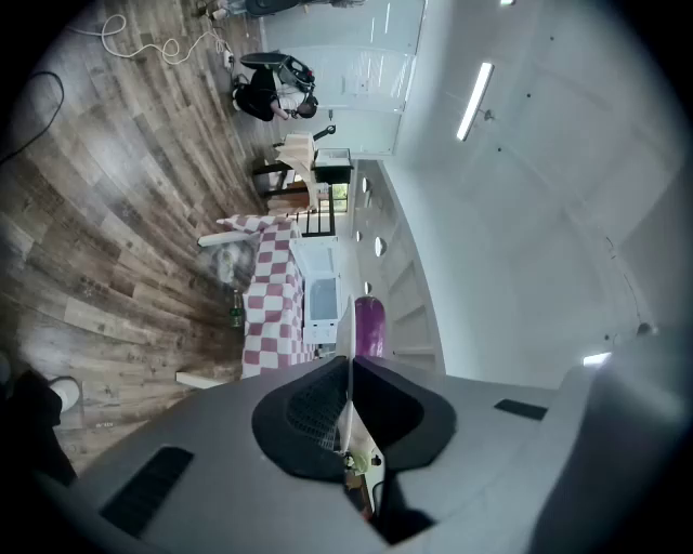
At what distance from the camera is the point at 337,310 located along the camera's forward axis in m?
1.01

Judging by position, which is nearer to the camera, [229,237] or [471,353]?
[229,237]

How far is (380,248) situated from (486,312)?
113.59 inches

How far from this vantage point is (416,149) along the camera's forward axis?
116.62 inches

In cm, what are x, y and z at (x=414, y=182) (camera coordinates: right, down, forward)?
(140.9, -198.1, 302.4)

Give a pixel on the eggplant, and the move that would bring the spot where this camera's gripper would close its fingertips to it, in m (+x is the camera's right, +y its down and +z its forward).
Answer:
(369, 324), offset (0.013, -0.008, 0.039)

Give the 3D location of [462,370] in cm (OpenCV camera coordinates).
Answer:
(138.8, 114.0, 155.7)

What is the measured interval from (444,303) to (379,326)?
217.0 cm

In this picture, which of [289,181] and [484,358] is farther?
[289,181]

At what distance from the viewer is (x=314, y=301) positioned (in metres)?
1.04

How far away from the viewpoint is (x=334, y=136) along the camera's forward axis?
2.74 meters

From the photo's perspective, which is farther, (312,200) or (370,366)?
(312,200)

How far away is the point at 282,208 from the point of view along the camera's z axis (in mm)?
2252

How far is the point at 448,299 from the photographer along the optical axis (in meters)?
1.94

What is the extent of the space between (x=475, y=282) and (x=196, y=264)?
318.3cm

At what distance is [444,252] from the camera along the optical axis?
2.27 meters

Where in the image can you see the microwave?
[321, 300]

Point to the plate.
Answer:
(348, 403)

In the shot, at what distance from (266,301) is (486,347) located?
99.91 inches

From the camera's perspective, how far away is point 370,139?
2.82 m
